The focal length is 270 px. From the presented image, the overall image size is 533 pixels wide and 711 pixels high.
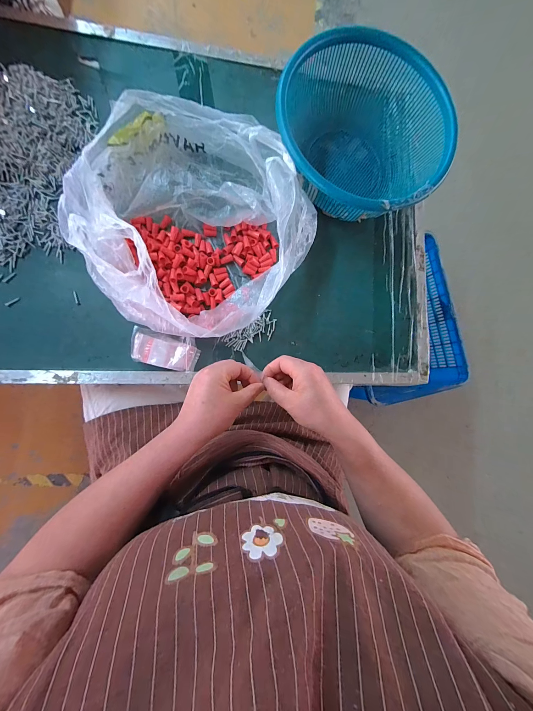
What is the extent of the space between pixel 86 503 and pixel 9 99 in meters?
0.59

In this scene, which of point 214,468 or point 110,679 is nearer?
point 110,679

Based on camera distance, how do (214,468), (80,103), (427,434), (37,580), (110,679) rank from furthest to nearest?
(427,434) → (80,103) → (214,468) → (37,580) → (110,679)

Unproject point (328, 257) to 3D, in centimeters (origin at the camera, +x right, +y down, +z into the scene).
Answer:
(11.5, -18.3, 50.1)

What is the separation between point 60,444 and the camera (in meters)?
1.14

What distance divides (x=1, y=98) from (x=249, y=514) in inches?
26.92

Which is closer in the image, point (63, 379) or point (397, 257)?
point (63, 379)

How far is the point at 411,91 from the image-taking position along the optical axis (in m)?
0.45

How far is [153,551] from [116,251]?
1.189 feet

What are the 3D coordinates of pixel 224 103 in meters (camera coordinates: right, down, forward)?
(-0.076, -0.458, 0.491)

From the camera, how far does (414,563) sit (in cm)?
27.0

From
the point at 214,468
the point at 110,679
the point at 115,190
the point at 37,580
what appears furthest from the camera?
the point at 115,190

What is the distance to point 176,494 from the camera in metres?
0.33

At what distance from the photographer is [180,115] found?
0.40m

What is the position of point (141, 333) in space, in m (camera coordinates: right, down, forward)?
(-0.196, -0.034, 0.422)

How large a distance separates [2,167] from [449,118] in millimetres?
696

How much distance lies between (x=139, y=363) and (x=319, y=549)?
1.174ft

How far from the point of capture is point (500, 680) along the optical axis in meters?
0.16

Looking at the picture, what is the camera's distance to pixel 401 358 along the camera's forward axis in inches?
20.07

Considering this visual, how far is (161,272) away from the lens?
16.94 inches

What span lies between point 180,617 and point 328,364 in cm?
39.3

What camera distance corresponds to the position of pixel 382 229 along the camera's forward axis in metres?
0.52
